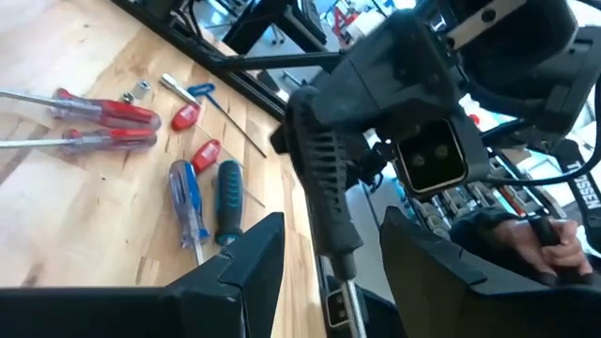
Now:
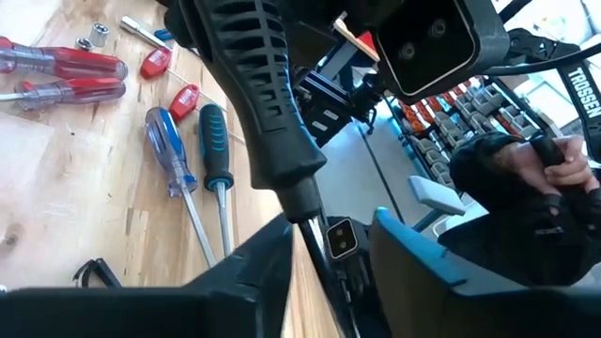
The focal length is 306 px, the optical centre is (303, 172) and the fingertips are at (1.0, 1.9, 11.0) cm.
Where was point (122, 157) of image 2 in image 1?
[144, 204]
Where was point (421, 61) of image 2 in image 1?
[427, 169]
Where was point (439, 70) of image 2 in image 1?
[440, 179]
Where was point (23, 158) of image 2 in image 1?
[57, 199]
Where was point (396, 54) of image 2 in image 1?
[410, 161]
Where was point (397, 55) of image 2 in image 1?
[411, 162]
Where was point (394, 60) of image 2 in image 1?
[409, 164]
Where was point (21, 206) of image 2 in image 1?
[46, 245]
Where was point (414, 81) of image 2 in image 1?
[422, 182]
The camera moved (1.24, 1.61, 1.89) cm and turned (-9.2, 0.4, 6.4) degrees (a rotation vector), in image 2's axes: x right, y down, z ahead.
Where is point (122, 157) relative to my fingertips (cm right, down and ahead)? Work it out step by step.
Same point in image 1: (144, 204)
Lens distortion: small, but the shift is too small to rely on once the turn is undone
Estimated depth ~ 29.8 cm
Right of the camera ~ -17.8 cm
Down from the camera ~ -1.5 cm
Offset = (right, down, depth) - fingertips = (-17.8, -1.5, 29.8) - (1.0, 1.9, 11.0) = (-18.8, -3.4, 18.8) cm
Between the fingers? no
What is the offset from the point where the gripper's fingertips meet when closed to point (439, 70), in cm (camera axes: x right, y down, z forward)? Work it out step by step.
Same point in image 1: (440, 179)
Lens distortion: small
Corrected for the turn = (440, 179) rotated by (9.2, -0.4, -6.4) degrees = (436, 114)
Shift in y = 114 - 70 = 44 px
Pixels from centre = 114 - 172 = -58 px
Depth = (focal length * move down - pixels from centre * move ahead) / shift = (306 * 1.61 - (-58) * 1.89) / 44 = (492.66 - (-109.62)) / 44 = 602.28 / 44 = 13.7 cm
Right of the camera = (x - centre x) * depth / focal length = (439 - 303) * 13.7 / 306 = 6.1 cm
Down from the camera = (y - centre y) * depth / focal length = (70 - 172) * 13.7 / 306 = -4.6 cm
Offset = (right, down, depth) - fingertips = (6.1, -4.6, 13.7) - (1.0, 1.9, 11.0) = (5.1, -6.5, 2.7) cm
Between the fingers? no
